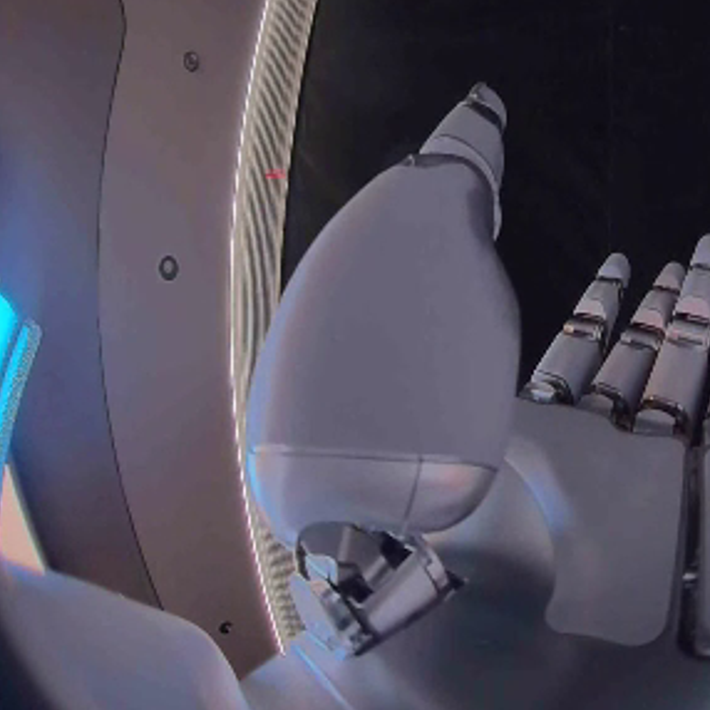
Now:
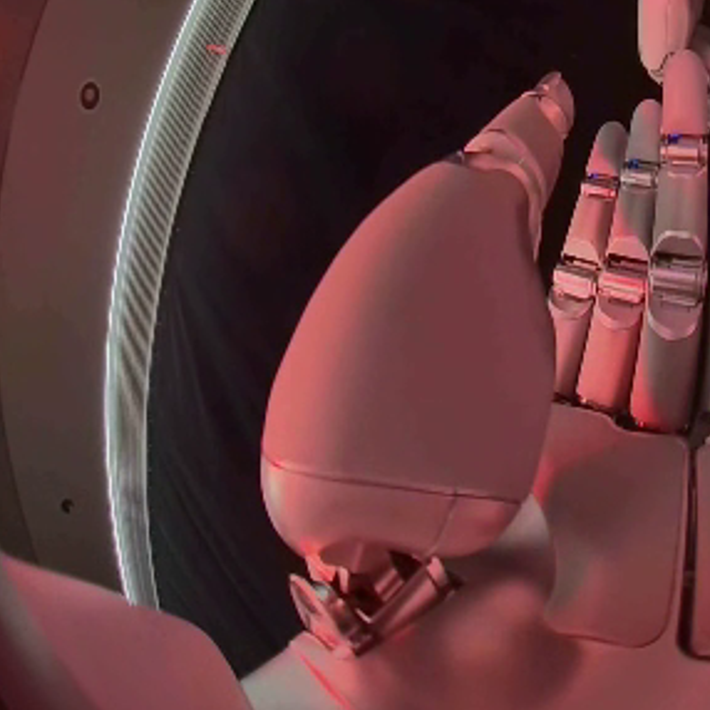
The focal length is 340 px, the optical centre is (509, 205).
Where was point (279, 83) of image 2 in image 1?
[338, 183]
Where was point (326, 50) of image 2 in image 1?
[372, 136]
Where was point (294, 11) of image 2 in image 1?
[333, 109]
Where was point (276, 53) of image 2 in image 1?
[328, 156]
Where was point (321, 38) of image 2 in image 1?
[364, 125]
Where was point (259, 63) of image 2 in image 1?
[316, 171]
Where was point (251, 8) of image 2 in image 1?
[295, 121]
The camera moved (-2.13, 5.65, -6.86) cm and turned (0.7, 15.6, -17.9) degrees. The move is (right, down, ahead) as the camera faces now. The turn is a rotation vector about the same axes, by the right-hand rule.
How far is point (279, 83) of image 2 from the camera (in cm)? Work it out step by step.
Match in image 1: (338, 183)
Lens distortion: too large to triangulate
Estimated depth ≈ 85.5 cm
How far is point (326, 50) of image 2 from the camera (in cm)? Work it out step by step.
Match in image 1: (372, 136)
Lens distortion: too large to triangulate
Estimated depth ≈ 80.8 cm
